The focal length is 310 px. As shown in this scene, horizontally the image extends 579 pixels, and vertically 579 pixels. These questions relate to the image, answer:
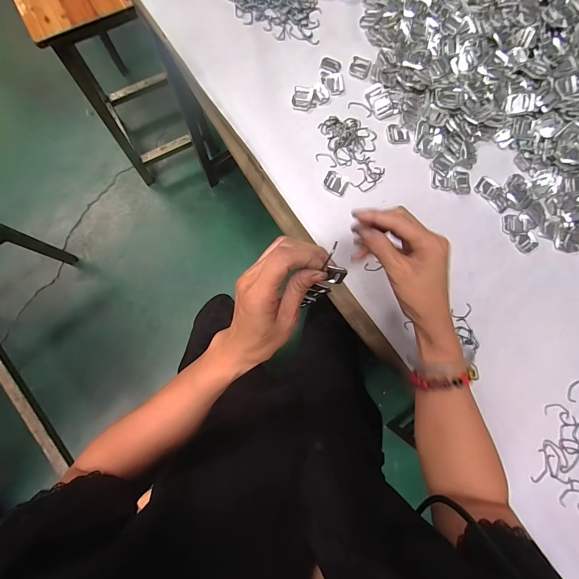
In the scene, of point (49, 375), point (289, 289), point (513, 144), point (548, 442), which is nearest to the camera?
point (289, 289)

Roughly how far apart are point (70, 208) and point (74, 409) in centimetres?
74.2

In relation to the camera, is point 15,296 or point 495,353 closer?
point 495,353

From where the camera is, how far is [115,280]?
1.197 metres

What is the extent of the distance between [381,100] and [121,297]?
1.079 m

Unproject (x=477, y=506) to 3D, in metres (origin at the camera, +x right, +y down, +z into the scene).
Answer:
(0.187, 0.216, 0.313)

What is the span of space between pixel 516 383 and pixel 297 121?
0.494 m

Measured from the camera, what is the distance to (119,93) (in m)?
1.178

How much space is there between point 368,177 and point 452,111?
0.165 meters

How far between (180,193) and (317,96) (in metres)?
0.898

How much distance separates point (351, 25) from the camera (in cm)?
50.8

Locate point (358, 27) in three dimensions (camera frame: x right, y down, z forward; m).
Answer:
(0.112, -0.422, 0.507)

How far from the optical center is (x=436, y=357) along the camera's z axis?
0.306 meters

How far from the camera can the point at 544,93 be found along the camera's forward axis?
1.538 ft

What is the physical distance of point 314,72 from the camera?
0.490 meters

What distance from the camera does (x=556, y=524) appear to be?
0.421 metres

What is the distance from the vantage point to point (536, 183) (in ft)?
1.581

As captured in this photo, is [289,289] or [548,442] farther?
[548,442]

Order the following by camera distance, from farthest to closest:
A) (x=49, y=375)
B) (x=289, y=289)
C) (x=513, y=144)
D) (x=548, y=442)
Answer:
1. (x=49, y=375)
2. (x=513, y=144)
3. (x=548, y=442)
4. (x=289, y=289)

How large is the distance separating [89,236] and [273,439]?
1.216m

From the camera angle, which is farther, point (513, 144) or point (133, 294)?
point (133, 294)

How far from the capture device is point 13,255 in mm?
1090

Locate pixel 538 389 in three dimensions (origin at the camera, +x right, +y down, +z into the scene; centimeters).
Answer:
(35.0, 14.0, 44.1)
